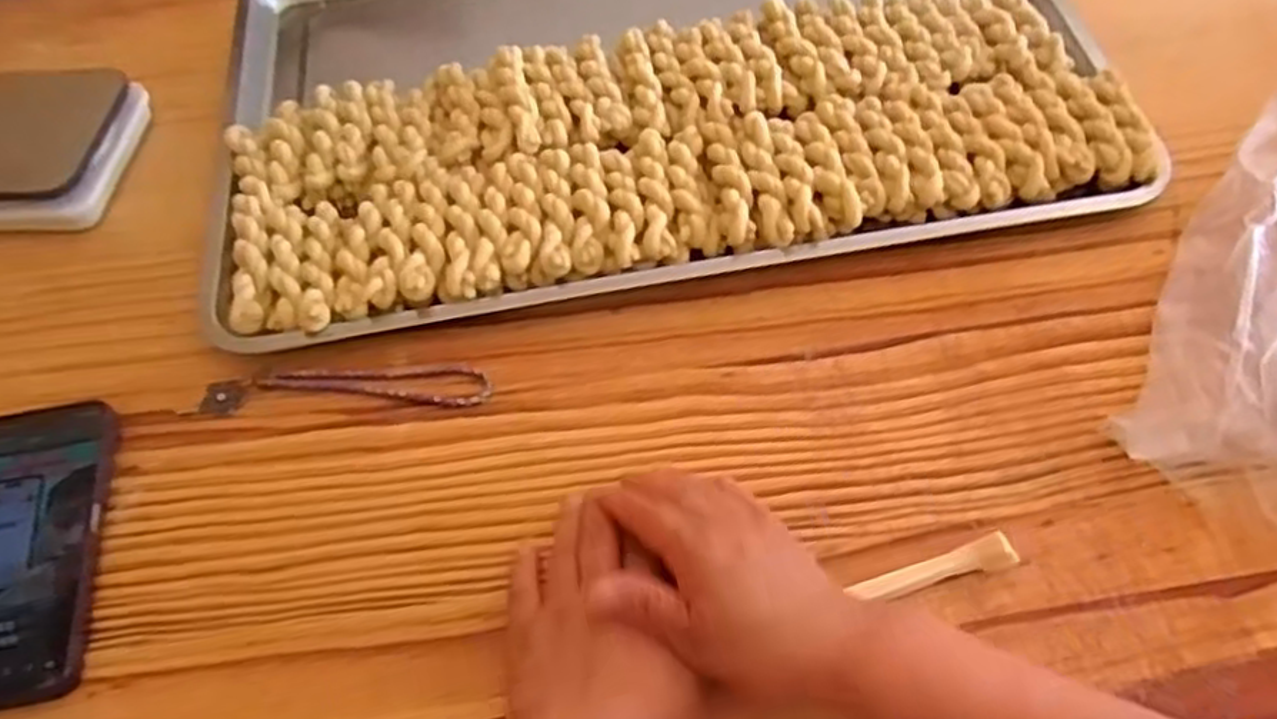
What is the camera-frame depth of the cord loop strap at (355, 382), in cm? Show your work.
Opposite edges: (204, 393), (492, 386)
Physical size across the line of sight ~ 15.7 cm
Size in the image = sqrt((492 - 204)**2 + (393 - 386)**2) = 288 px
Focal length ~ 930 px
Depth = focal length * physical size / size in the image = 930 * 15.7 / 288 = 50.7 cm
